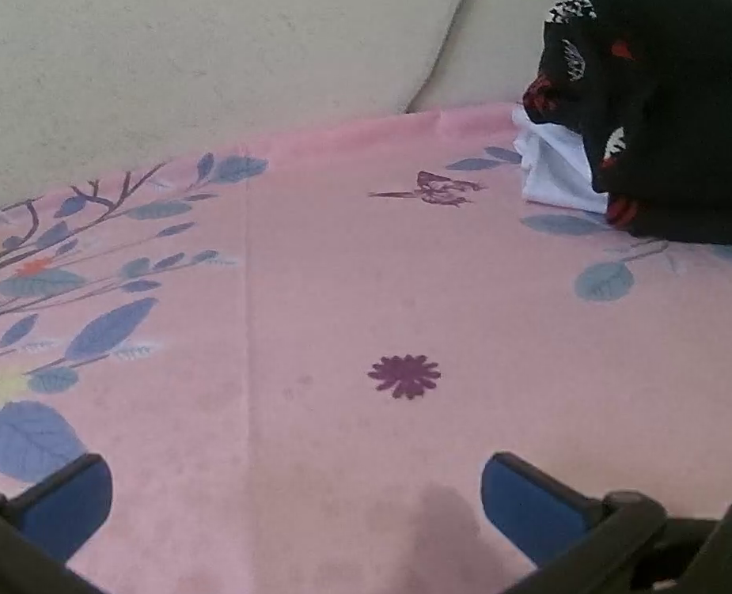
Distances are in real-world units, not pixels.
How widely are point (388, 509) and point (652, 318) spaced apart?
0.147 m

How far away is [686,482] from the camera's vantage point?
160mm

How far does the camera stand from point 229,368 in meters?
0.220

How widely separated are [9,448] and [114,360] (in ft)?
0.192

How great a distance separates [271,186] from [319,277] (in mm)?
137

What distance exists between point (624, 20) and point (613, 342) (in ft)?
0.598

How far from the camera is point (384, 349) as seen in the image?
0.742 ft

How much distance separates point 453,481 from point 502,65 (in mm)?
385

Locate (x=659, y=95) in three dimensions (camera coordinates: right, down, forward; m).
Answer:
(0.156, -0.106, 0.274)

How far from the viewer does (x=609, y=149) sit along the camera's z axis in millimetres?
279

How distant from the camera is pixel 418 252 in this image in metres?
0.292

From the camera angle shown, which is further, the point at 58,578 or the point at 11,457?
the point at 11,457

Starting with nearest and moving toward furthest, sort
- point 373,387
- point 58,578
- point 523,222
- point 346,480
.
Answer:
point 58,578
point 346,480
point 373,387
point 523,222

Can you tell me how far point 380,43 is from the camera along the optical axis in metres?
0.424

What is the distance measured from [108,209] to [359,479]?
0.307 metres

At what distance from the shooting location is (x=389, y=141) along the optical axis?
44.3 centimetres

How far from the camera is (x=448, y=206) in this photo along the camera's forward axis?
0.338m

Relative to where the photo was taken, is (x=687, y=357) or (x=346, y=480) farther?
(x=687, y=357)

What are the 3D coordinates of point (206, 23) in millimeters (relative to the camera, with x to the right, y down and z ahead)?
(-109, -198, 385)

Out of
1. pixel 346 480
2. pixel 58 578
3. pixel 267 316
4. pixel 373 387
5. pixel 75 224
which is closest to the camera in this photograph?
pixel 58 578

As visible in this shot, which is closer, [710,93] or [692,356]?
[692,356]

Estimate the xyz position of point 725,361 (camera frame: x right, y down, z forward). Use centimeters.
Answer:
(14.5, 2.3, 20.6)

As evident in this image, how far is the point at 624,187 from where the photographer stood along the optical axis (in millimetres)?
280
